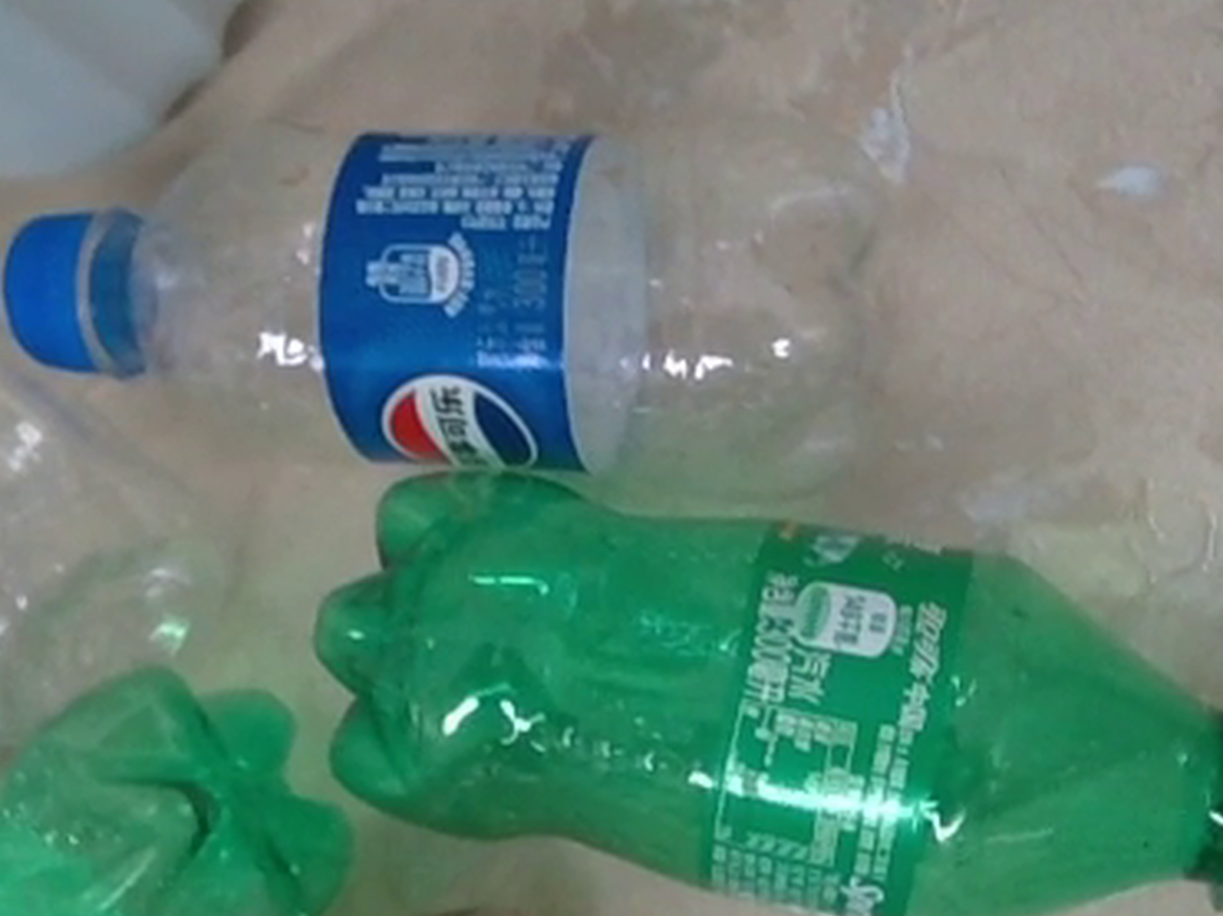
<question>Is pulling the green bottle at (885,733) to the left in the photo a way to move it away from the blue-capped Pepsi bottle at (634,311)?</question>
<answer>no</answer>
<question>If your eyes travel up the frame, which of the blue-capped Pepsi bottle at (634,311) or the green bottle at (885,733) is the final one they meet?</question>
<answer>the blue-capped Pepsi bottle</answer>
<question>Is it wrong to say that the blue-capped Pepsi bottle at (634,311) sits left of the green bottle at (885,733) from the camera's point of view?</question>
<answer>no</answer>
